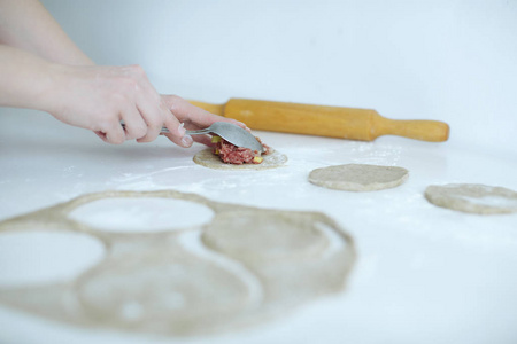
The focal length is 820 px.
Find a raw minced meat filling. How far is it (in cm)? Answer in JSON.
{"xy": [238, 153], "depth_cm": 95.9}
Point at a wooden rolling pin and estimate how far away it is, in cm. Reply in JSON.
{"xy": [324, 119], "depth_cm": 113.8}
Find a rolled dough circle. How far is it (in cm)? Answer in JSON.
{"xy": [264, 236], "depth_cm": 72.7}
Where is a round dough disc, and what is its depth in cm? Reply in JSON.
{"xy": [359, 177], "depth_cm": 89.6}
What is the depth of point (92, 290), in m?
0.646
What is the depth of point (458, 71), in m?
1.138
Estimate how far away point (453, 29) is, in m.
1.129
